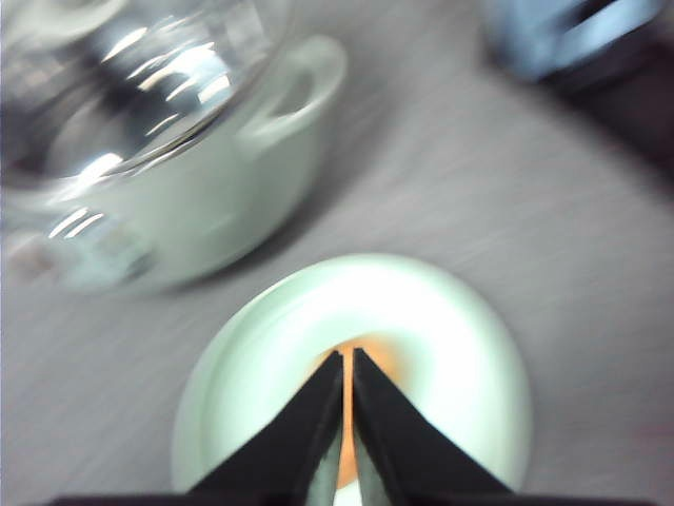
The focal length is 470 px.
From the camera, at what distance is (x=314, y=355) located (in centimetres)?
33.3

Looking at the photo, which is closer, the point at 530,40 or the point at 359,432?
the point at 359,432

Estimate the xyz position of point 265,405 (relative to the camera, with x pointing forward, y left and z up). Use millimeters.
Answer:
(323, 54, -104)

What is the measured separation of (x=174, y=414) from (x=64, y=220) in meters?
0.149

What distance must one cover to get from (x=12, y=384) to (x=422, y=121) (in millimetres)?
391

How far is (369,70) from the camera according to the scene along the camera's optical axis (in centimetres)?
46.9

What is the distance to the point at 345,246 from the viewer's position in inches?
14.84

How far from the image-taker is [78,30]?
269mm

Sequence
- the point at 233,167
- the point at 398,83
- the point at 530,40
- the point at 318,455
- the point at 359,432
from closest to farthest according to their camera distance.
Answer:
the point at 318,455
the point at 359,432
the point at 233,167
the point at 530,40
the point at 398,83

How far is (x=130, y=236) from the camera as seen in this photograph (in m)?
0.288

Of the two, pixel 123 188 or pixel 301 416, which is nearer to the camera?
pixel 301 416

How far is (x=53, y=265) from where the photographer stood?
0.298m

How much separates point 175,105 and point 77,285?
0.192m

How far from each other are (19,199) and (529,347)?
32.2 cm

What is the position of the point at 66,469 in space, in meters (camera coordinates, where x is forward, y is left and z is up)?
(0.322, 0.188, -0.147)

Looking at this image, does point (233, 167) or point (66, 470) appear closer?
point (233, 167)

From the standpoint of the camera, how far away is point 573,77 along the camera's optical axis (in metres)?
0.392

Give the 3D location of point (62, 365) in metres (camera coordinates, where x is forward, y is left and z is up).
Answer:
(0.360, 0.213, -0.085)

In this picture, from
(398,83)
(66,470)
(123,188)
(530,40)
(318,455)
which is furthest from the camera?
(398,83)

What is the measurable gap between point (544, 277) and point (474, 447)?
129 mm

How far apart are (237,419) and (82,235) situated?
150mm

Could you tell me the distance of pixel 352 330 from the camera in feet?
1.111

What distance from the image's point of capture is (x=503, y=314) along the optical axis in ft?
1.090
